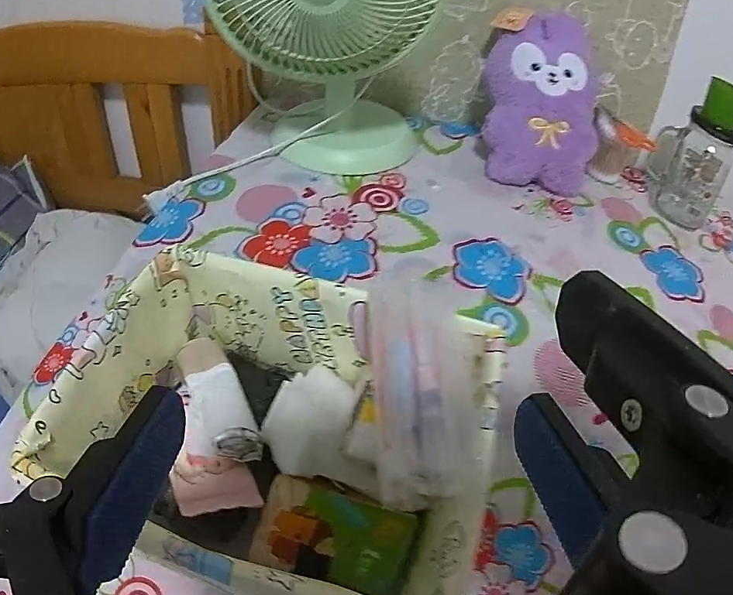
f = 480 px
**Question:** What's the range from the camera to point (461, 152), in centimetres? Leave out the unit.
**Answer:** 56.0

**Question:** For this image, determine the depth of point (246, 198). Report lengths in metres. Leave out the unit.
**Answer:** 0.460

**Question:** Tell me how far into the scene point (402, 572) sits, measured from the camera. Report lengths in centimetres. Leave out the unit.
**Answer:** 20.7

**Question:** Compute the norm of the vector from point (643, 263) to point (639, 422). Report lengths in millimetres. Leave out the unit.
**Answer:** 456

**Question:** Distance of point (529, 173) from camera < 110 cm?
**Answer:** yes

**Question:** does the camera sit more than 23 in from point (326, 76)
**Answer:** no

